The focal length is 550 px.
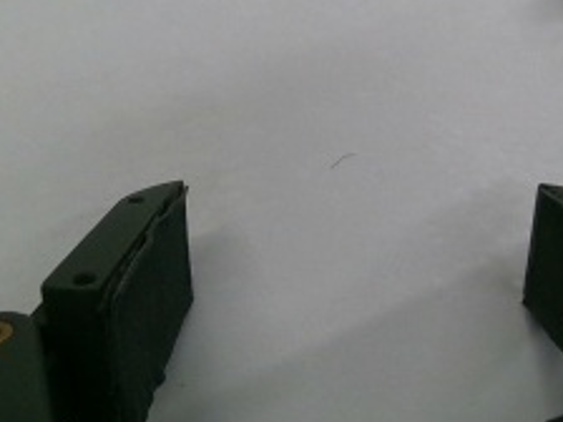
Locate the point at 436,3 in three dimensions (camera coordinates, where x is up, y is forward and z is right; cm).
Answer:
(5.4, 13.7, 4.0)

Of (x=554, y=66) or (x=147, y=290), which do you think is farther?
(x=554, y=66)

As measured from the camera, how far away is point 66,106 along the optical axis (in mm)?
127

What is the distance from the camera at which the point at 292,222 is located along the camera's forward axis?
0.113m

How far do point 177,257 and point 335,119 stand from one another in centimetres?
5.3

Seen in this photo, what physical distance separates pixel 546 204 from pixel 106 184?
8.6 centimetres

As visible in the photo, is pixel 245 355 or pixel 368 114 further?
pixel 368 114

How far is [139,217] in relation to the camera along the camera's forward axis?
82 mm

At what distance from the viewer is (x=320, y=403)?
3.87 inches

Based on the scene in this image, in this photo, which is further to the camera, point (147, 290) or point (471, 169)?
point (471, 169)

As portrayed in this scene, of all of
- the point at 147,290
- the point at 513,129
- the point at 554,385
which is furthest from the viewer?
the point at 513,129

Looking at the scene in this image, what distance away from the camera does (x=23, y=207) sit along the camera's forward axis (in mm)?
117

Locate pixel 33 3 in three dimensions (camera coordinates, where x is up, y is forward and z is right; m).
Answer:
(0.053, 0.141, -0.063)

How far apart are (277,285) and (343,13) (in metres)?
0.072

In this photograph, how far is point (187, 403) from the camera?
99 millimetres

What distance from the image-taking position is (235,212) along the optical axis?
4.51 inches

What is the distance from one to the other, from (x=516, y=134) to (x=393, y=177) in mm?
31

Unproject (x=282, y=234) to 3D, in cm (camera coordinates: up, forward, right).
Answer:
(-0.5, 11.2, 0.0)

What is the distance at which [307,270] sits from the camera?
0.109 meters

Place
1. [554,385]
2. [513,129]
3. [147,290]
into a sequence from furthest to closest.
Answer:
[513,129] > [554,385] > [147,290]

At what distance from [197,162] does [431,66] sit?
0.197 ft

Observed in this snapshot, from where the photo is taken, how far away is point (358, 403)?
0.098 meters
